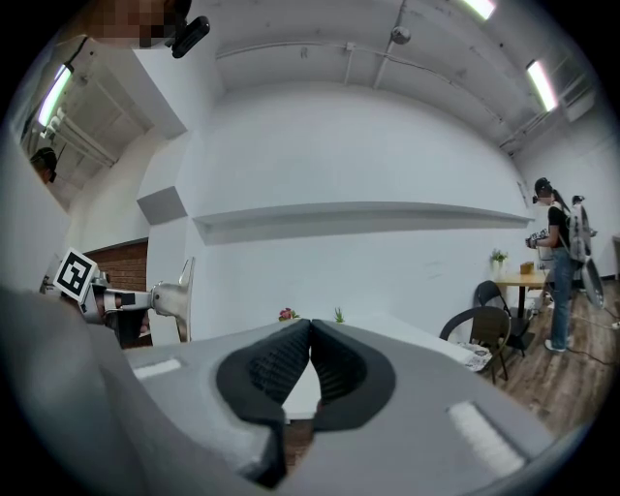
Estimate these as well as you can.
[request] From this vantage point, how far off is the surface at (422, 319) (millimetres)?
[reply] 870 millimetres
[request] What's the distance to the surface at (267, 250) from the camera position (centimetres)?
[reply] 91.4 centimetres
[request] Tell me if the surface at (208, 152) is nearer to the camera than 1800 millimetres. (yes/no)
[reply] yes
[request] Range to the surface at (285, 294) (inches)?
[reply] 34.3 inches
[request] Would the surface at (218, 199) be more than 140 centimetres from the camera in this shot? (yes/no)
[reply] no
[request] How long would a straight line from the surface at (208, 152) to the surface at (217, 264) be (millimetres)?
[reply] 854 millimetres
